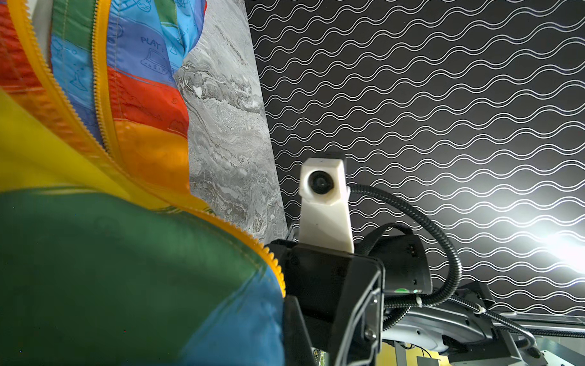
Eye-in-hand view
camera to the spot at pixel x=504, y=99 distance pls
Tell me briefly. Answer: About 0.467 m from the camera.
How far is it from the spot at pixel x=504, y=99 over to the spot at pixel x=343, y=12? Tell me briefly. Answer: roughly 0.399 m
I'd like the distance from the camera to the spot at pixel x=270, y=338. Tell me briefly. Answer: I'd estimate 0.071 m.
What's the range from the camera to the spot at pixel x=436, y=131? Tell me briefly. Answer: 0.522 m or so.
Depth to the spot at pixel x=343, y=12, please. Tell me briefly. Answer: Around 0.498 m.
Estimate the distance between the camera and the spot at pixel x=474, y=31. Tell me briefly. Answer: Depth: 0.449 m.
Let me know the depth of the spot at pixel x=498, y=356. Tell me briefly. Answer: Estimated at 0.311 m.
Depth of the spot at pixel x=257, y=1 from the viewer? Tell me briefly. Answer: It's 0.535 m away.
